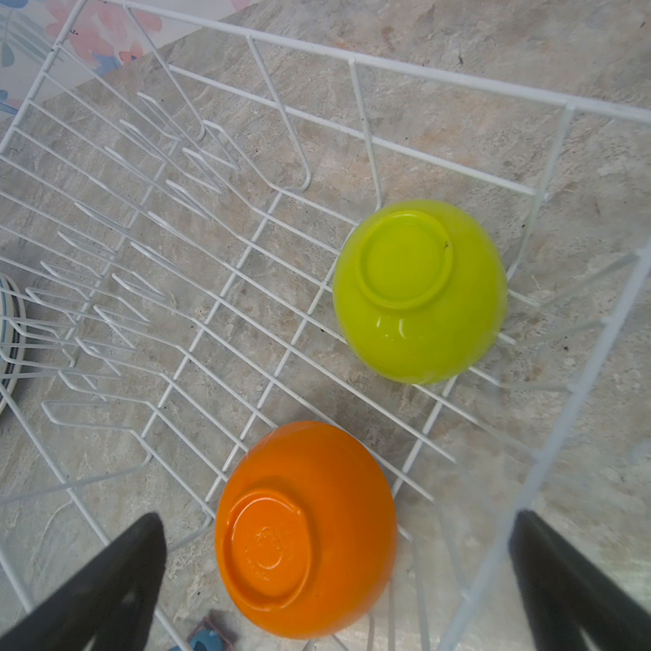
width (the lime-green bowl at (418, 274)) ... 3.8 in
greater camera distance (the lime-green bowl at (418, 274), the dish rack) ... the dish rack
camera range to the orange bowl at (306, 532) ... 7.2 in
